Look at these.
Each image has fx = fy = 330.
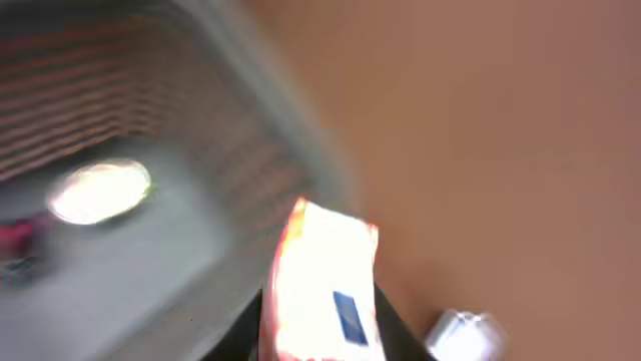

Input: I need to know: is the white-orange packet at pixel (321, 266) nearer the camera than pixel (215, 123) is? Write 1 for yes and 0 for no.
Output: 1
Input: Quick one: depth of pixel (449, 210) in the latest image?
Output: From where the picture was taken, pixel (449, 210) in the latest image is about 25.7in away.
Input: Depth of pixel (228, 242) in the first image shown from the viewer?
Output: Looking through the camera, pixel (228, 242) in the first image shown is about 18.8in away.
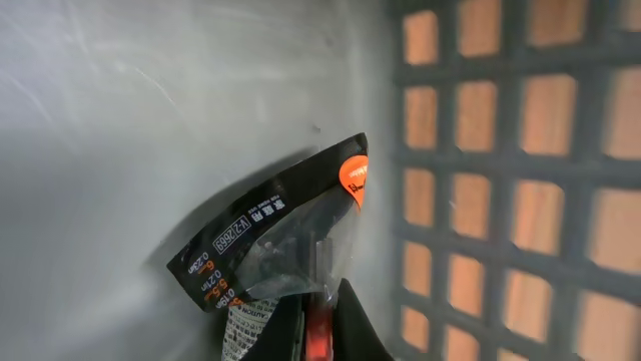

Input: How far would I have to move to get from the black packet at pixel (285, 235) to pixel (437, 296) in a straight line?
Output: The 3D distance between the black packet at pixel (285, 235) and pixel (437, 296) comes to 3.9in.
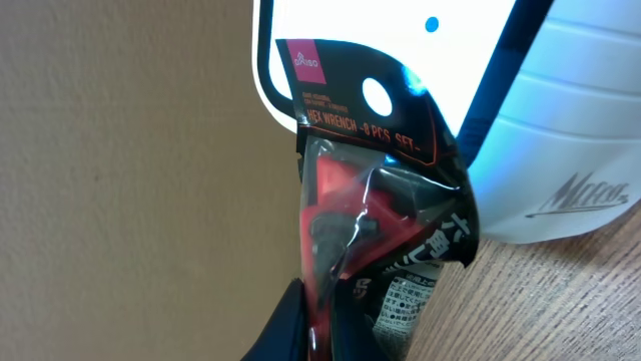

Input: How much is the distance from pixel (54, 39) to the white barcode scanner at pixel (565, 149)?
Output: Between pixel (54, 39) and the white barcode scanner at pixel (565, 149), the distance is 8.5in.
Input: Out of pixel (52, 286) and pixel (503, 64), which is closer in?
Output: Of pixel (52, 286) and pixel (503, 64), the lower depth value goes to pixel (503, 64).
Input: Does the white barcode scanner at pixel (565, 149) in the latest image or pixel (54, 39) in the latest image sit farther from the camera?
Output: Of the two, the white barcode scanner at pixel (565, 149) in the latest image and pixel (54, 39) in the latest image, the farther is pixel (54, 39) in the latest image.
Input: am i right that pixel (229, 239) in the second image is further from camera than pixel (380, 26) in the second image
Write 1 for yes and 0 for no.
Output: 0
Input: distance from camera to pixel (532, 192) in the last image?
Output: As far as I can tell, pixel (532, 192) in the last image is 3.3in from the camera.
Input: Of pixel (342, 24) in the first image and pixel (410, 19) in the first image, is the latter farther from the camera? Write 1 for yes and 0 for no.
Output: 0
